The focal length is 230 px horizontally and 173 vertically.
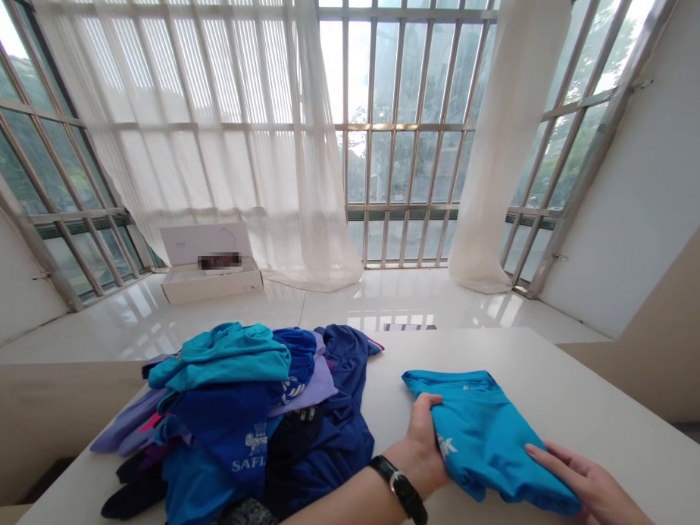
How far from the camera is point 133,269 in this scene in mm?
1147

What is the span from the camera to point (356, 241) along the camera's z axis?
48.20 inches

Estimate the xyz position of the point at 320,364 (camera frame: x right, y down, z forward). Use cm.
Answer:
(-6.0, 26.3, 46.1)

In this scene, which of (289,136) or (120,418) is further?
(289,136)

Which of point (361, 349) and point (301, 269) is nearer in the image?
point (361, 349)

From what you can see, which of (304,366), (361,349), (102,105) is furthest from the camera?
(102,105)

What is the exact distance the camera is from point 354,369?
47.7 cm

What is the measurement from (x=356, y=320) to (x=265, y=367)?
1179 millimetres

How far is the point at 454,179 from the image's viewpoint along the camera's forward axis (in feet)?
3.578

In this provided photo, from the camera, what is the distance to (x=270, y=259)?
1190 mm

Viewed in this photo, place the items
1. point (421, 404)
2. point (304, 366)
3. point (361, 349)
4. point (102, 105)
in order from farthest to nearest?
point (102, 105) → point (361, 349) → point (304, 366) → point (421, 404)

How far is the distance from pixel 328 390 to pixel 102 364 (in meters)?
0.944

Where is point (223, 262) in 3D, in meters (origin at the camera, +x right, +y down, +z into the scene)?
(-0.592, -0.004, 1.074)

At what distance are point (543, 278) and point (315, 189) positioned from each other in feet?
3.340

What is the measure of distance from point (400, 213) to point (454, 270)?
1.446 feet

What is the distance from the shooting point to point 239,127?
903 millimetres

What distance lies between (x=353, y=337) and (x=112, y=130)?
1.289 meters

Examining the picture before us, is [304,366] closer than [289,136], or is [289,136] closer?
[304,366]

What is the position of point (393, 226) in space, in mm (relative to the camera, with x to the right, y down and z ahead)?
(216, -241, 1183)

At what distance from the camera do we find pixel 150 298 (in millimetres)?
1320

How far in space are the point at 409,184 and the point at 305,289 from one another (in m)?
0.809

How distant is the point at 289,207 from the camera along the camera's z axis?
1.023 metres

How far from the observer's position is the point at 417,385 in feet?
1.380
